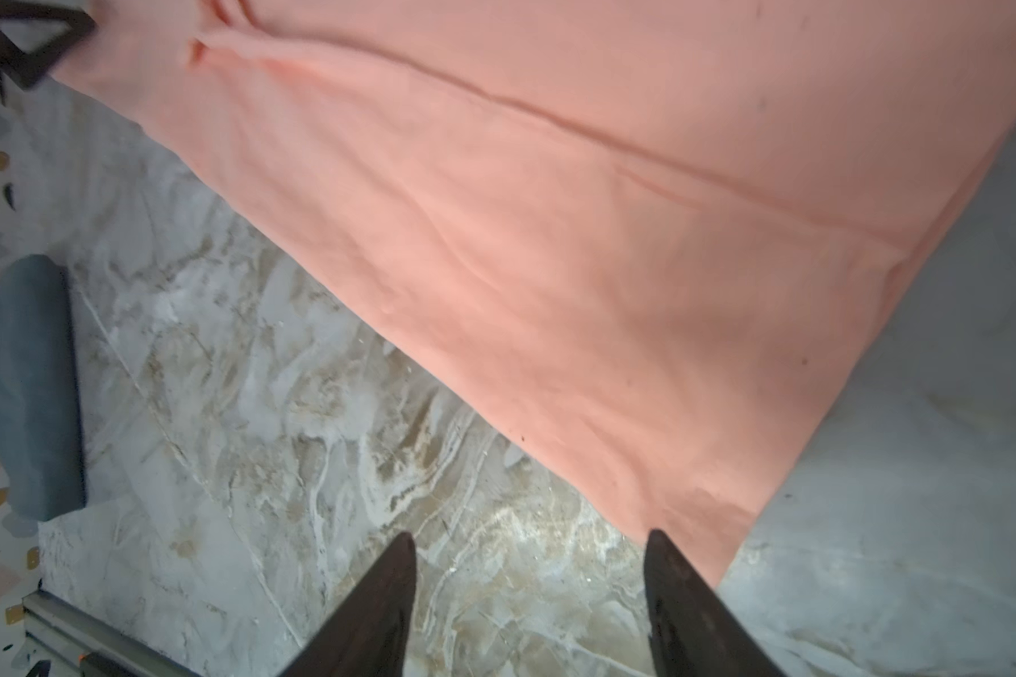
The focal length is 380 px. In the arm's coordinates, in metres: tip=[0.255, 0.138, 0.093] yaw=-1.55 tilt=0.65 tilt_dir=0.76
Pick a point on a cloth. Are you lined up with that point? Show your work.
Cloth: pixel (631, 202)
Spot straight below the gripper: (609, 455)
Gap right in the picture ≈ 0.010 m
Gap up in the picture ≈ 0.100 m
Picture right, in the arm's axes = (cos(yaw), sin(yaw)) = (cos(-1.55), sin(-1.55)) = (0.021, -1.000)
Picture up, in the arm's axes = (-sin(yaw), cos(yaw)) = (1.000, 0.021)
Move = gap right × picture right + gap up × picture up = 0.010 × (0.021, -1.000) + 0.100 × (1.000, 0.021) = (0.100, -0.008) m
Goal = tip + move = (0.255, 0.138) + (0.100, -0.008) = (0.355, 0.130) m
Length of the move = √(0.100² + (-0.008)²) = 0.100 m
Lined up (within 0.02 m)? 0.100 ≥ 0.02, so no
